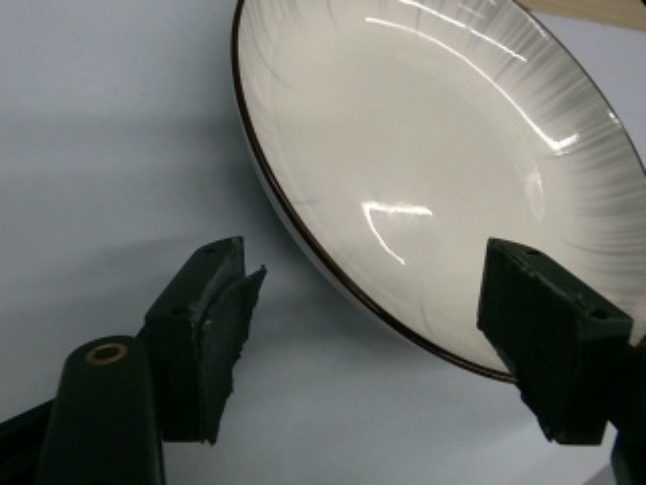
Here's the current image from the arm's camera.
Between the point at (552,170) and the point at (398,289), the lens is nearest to the point at (398,289).
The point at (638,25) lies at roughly 42.5 centimetres from the camera.
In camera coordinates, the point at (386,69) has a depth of 18.6 centimetres.
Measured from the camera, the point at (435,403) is 14.0 centimetres away.
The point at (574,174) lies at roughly 19.6 centimetres from the camera.
